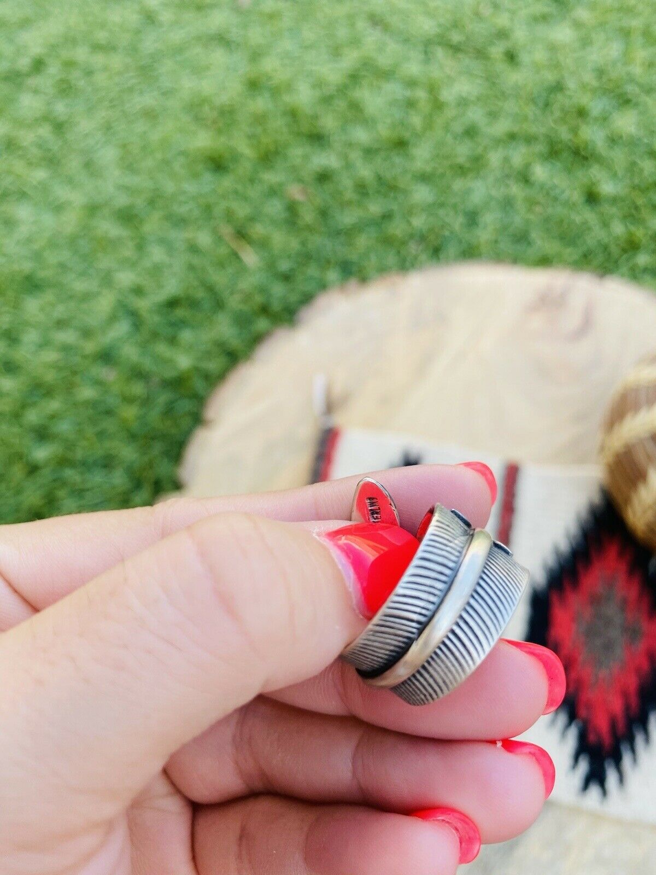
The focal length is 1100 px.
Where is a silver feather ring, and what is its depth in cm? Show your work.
Position in the image: (437, 606)
Opposite edges: (410, 704), (457, 513)
Span in the image = sqrt((457 - 410)**2 + (704 - 513)**2) = 197 px
Physical span ~ 2.0 cm
Depth = focal length * physical span / span in the image = 1100 * 2.0 / 197 = 11.2 cm
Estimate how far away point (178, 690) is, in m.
0.11
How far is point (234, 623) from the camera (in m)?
0.11
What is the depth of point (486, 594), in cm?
11.3
